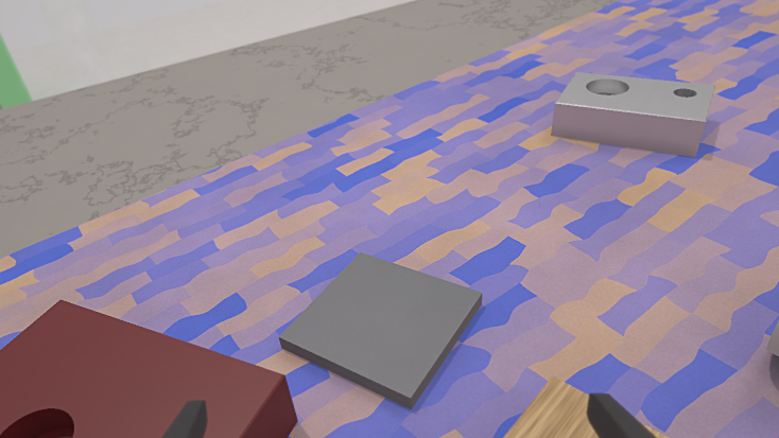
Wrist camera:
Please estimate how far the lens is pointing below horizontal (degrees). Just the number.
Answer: 35
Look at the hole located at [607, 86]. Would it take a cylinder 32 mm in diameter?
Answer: no
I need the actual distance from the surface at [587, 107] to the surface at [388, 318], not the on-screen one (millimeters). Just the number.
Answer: 157
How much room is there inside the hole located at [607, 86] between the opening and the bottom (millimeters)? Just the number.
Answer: 8
